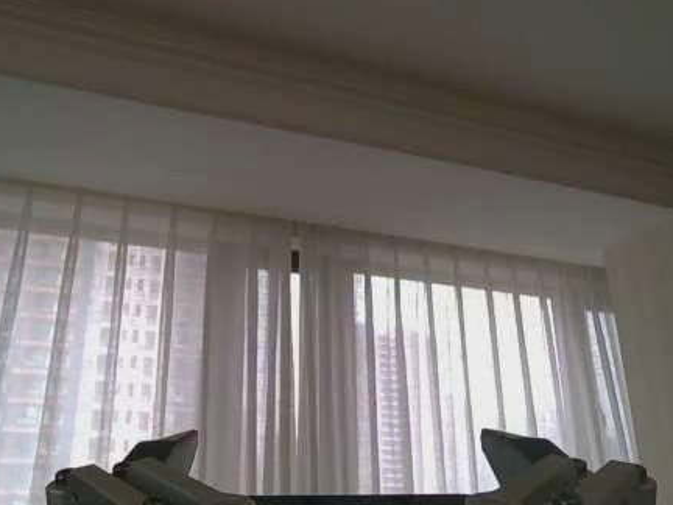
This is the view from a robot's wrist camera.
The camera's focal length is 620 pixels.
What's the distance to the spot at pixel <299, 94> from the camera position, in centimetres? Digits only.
193.2
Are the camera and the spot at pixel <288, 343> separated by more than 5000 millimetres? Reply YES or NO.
NO.
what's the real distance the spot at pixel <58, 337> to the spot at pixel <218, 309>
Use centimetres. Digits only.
62.4
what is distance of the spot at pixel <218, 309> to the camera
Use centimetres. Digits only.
250.9
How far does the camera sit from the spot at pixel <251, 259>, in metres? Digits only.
2.649
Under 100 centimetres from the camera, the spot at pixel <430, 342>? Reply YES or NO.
NO.
